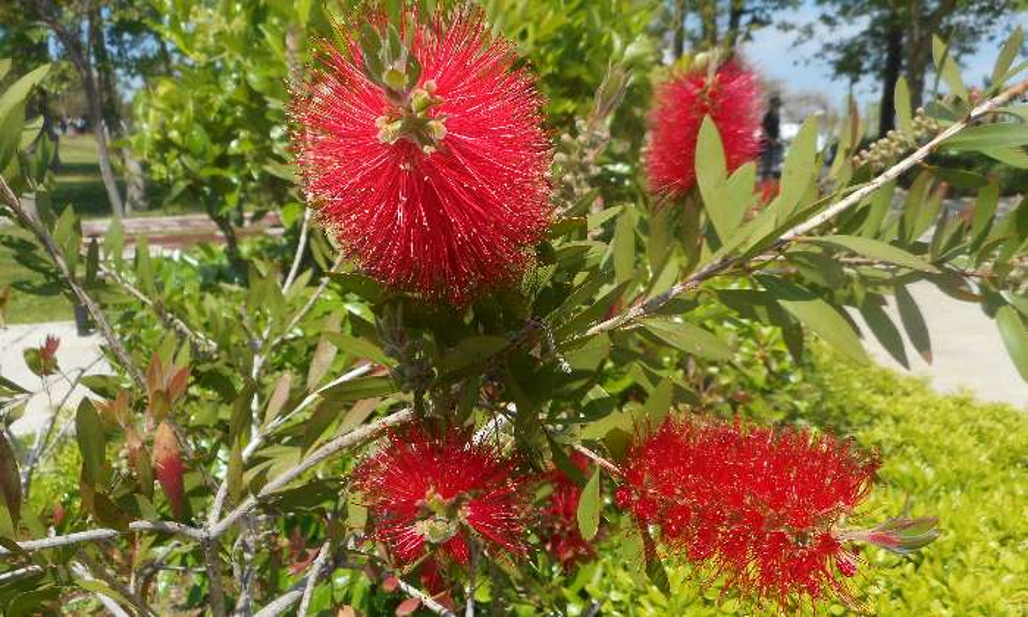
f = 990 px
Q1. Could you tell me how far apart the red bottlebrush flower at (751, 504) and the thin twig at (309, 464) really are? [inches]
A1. 7.5

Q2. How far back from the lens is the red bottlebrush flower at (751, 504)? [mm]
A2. 397

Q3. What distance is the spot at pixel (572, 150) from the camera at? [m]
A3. 0.492

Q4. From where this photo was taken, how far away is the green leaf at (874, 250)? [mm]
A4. 367

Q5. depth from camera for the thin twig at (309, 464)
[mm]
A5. 439

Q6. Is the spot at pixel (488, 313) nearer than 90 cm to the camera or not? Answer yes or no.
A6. Yes

